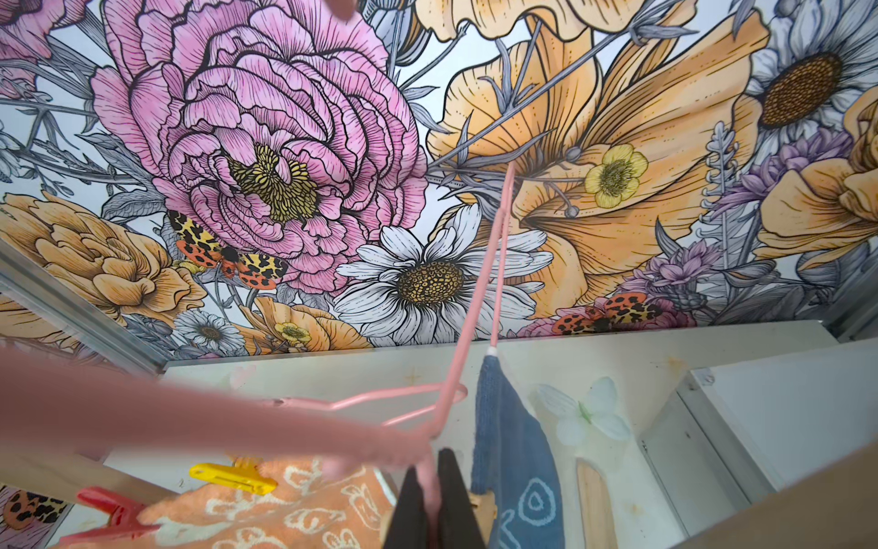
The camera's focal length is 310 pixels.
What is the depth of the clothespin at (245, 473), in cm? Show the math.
Physical span ≈ 4.4 cm
Edges: (204, 463), (275, 481)
Span in pixels = √((275 - 204)² + (481 - 463)²) = 73 px
Distance = focal length × physical span / span in pixels = 310 × 4.4 / 73 = 18.7 cm
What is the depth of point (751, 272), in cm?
39.8
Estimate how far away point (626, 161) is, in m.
0.31
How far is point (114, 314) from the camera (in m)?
0.55
